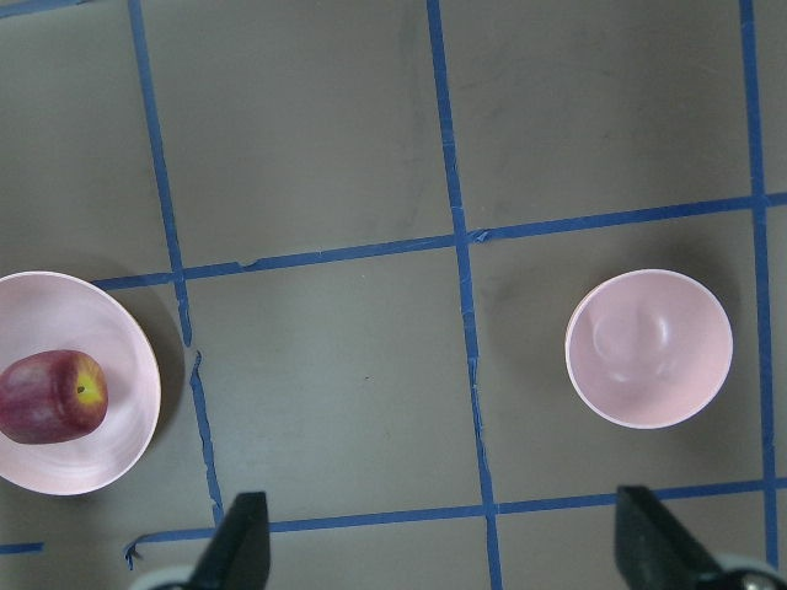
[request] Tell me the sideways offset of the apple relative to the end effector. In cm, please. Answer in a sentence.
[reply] The lateral move that lines the hand up with the apple is 27.3 centimeters left.
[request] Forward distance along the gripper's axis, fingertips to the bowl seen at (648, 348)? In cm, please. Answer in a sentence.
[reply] Counting only the direction the gripper points, the bowl is ahead of the jaw tips by 30.7 centimeters.
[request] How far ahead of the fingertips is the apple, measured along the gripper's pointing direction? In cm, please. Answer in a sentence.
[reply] Along where the gripper points, the separation between its tips and the apple is 26.3 centimeters.
